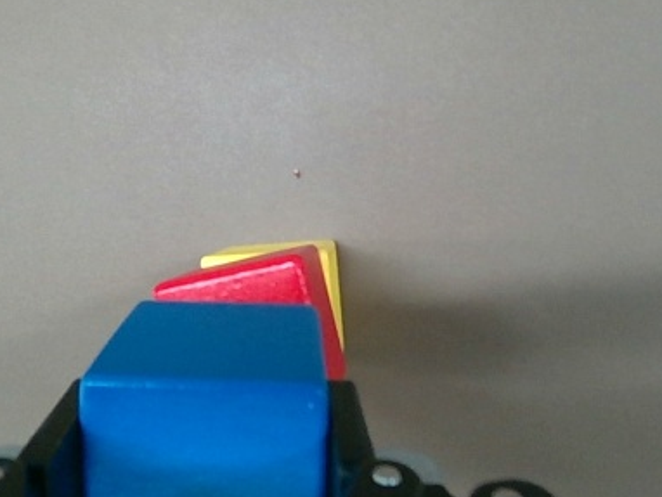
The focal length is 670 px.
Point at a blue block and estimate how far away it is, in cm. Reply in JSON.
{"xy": [205, 400], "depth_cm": 13.3}
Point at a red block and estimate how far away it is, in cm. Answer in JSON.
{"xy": [285, 276], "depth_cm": 21.2}
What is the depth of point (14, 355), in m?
0.33
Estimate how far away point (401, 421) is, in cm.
29.4
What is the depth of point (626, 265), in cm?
27.9
